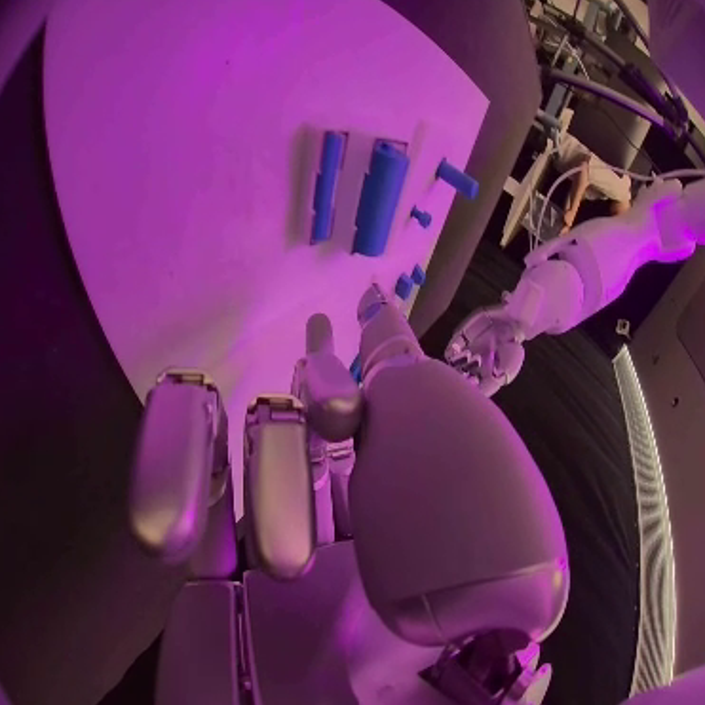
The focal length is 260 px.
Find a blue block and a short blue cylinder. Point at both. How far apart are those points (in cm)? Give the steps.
Blue block: at (388, 170), depth ≈ 13.1 cm
Short blue cylinder: at (460, 181), depth ≈ 21.0 cm
Gap across the image ≈ 9.6 cm
Depth gap = 21.0 - 13.1 = 7.9 cm
Straight-line distance = √(gap across the image² + depth gap²) = √(9.6² + 7.9²) = 12.4 cm
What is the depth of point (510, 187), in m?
1.207
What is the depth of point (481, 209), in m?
0.496
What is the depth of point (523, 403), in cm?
124.5
